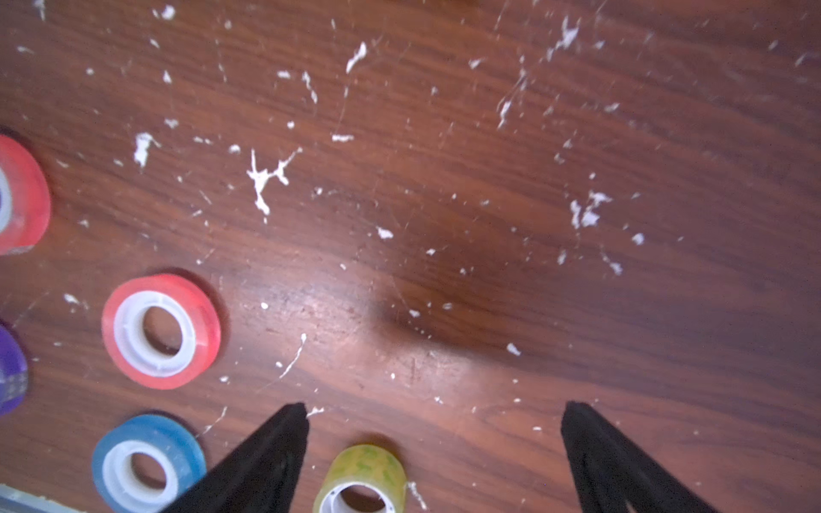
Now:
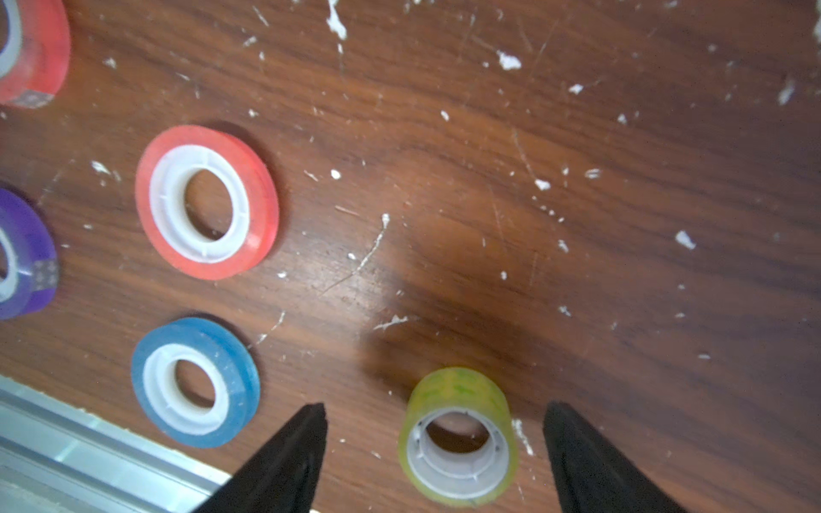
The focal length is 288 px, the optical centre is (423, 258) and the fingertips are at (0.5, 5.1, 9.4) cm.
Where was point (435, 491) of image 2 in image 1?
out of view
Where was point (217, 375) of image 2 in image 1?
[168, 463]
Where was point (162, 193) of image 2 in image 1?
[124, 323]
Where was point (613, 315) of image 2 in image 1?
[473, 402]
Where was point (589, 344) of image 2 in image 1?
[459, 423]
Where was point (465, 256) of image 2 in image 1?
[364, 363]
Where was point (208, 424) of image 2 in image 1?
[160, 504]
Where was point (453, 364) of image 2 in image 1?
[361, 442]
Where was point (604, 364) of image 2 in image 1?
[471, 437]
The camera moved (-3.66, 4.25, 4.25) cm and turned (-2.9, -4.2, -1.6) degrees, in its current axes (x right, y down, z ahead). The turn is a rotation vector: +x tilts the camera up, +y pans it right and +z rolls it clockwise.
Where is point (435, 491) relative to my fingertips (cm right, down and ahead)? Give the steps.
Match in image 1: out of view, so can't triangulate
Depth ≈ 11.0 cm
Right of the camera ≈ 0.4 cm
Down from the camera ≈ 8.3 cm
Offset = (right, down, depth) - fingertips = (0.4, 8.3, 11.0) - (0.5, 5.1, 9.4) = (-0.1, 3.2, 1.6) cm
If I closed now, would that point be between the fingertips? no
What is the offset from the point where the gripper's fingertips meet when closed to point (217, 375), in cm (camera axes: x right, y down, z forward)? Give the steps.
Match in image 1: (168, 463)
Lens distortion: small, but non-square pixels can throw off triangulation
Depth ≈ 12.1 cm
Right of the camera ≈ -8.8 cm
Down from the camera ≈ 4.6 cm
Offset = (right, down, depth) - fingertips = (-8.8, 4.6, 12.1) - (0.5, 5.1, 9.4) = (-9.3, -0.5, 2.7) cm
If I closed now, would that point be between the fingertips? no
